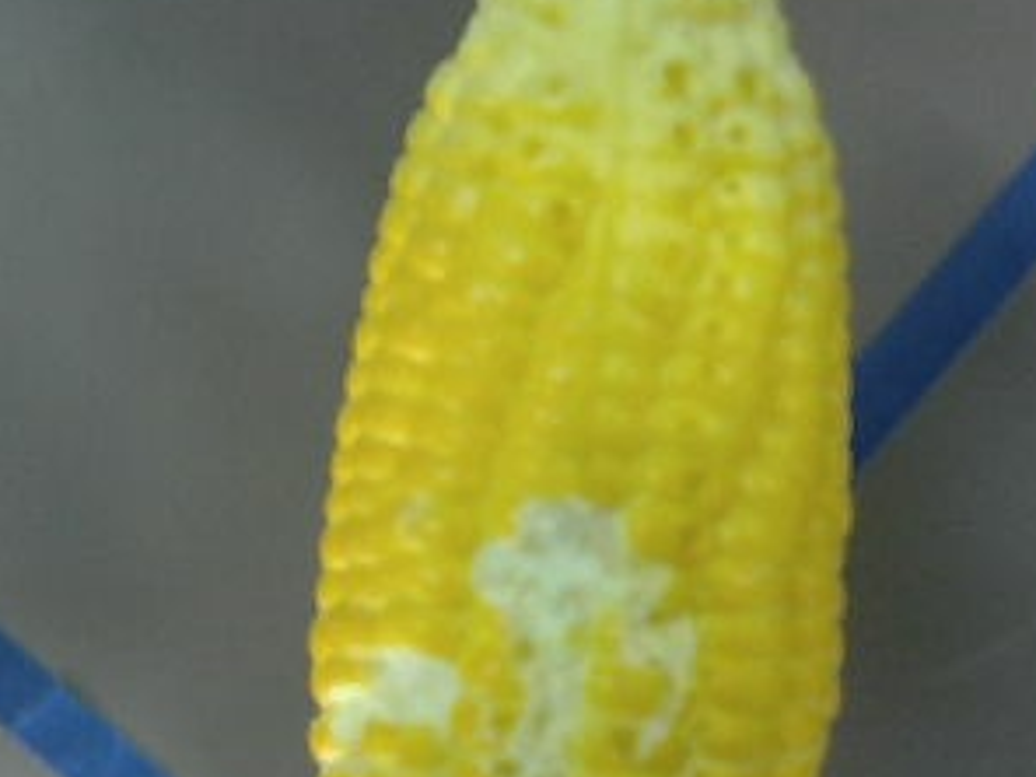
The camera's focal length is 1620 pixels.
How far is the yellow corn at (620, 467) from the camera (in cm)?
14.3
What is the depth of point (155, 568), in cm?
22.2
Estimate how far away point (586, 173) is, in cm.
13.7
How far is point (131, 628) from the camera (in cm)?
22.2
